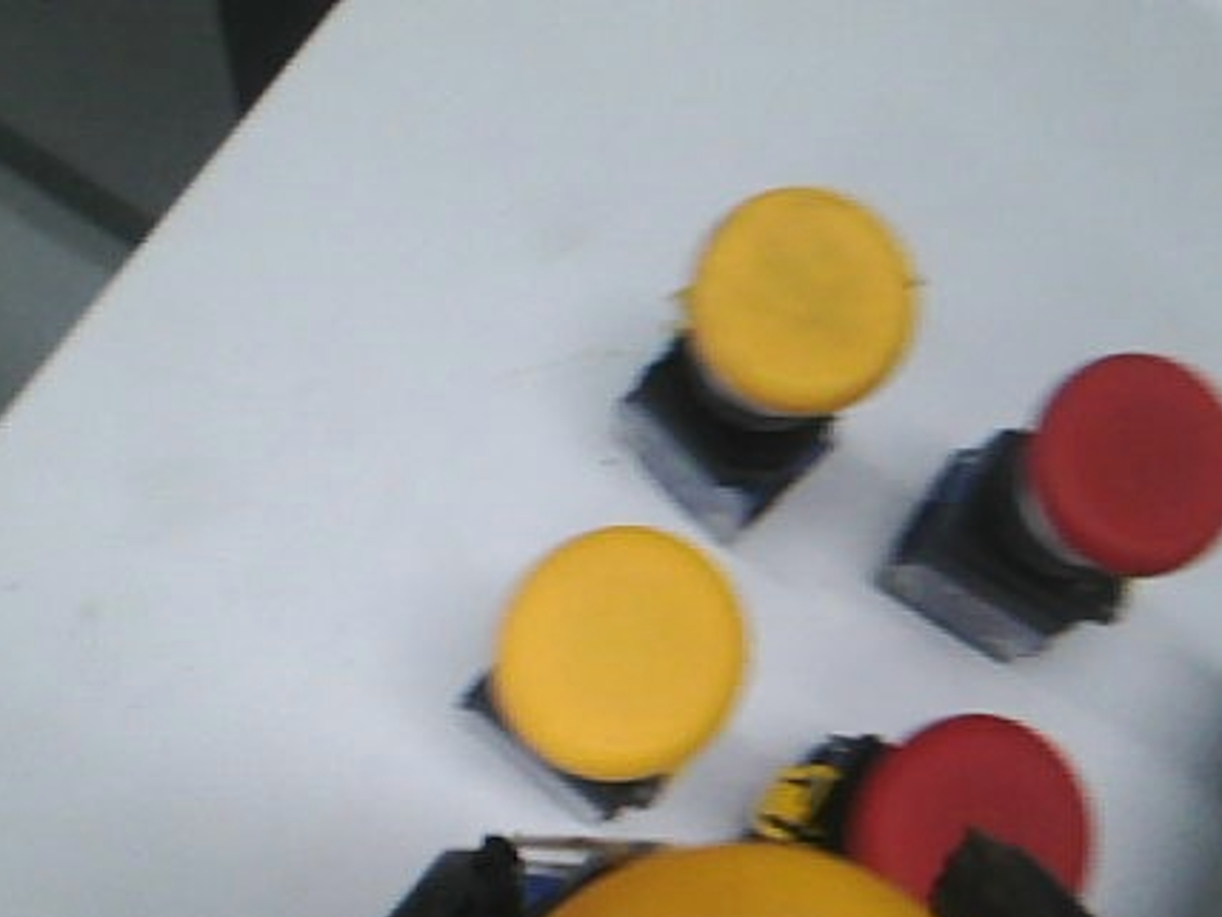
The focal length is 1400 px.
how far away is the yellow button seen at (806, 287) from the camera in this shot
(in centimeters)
22 centimeters.

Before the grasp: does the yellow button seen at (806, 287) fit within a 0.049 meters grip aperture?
Yes.

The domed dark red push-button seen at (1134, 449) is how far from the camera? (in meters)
0.23 meters.

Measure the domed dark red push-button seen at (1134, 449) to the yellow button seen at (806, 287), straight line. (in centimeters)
6 centimeters.

